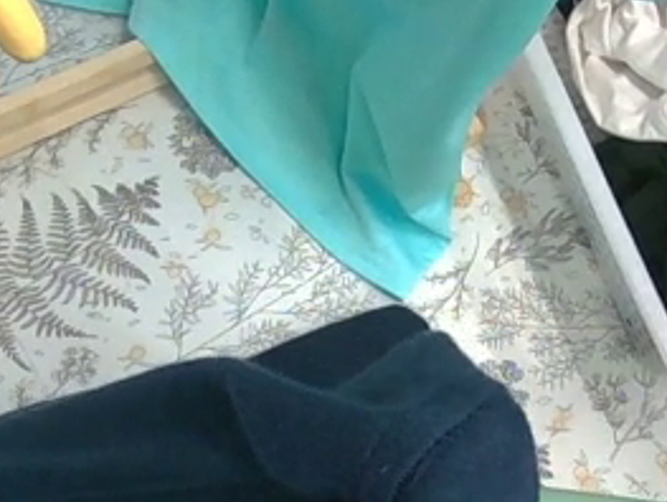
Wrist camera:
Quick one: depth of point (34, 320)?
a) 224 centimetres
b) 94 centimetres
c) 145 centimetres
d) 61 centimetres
d) 61 centimetres
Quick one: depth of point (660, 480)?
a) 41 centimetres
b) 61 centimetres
b) 61 centimetres
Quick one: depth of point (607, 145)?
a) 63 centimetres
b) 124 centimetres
a) 63 centimetres
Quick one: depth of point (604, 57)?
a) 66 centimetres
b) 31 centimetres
a) 66 centimetres
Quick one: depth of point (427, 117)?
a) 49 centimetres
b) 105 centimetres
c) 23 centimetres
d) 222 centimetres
a) 49 centimetres
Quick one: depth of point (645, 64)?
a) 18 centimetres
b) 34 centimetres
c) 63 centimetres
c) 63 centimetres
